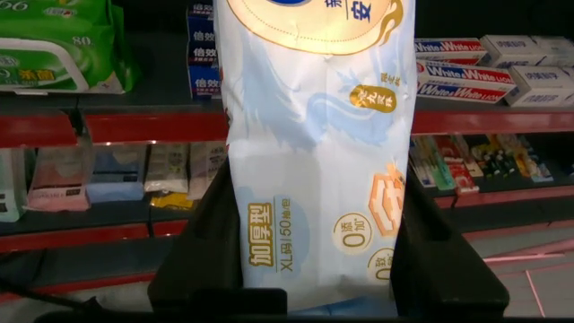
<question>Of pixel (500, 121) and pixel (564, 209), which has the smaller depth? Use a full sentence.</question>
<answer>Comparing pixel (500, 121) with pixel (564, 209), the nearer to the camera is pixel (500, 121).</answer>
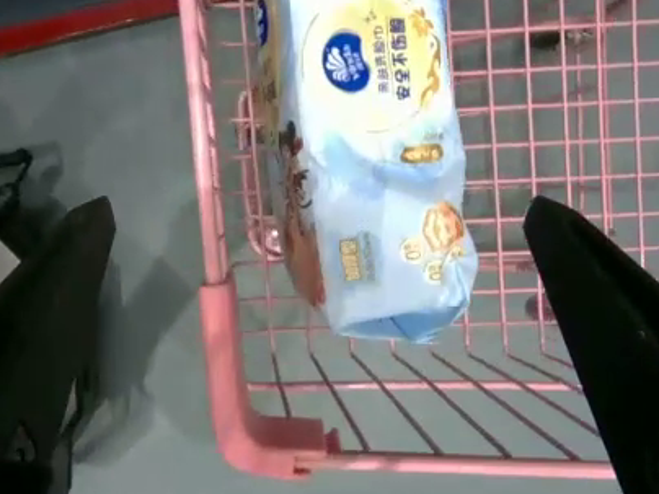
<question>Of the pack at (367, 121) and pixel (162, 5), which has the smaller depth? Use a full sentence.</question>
<answer>Comparing the pack at (367, 121) with pixel (162, 5), the nearer to the camera is the pack at (367, 121).</answer>
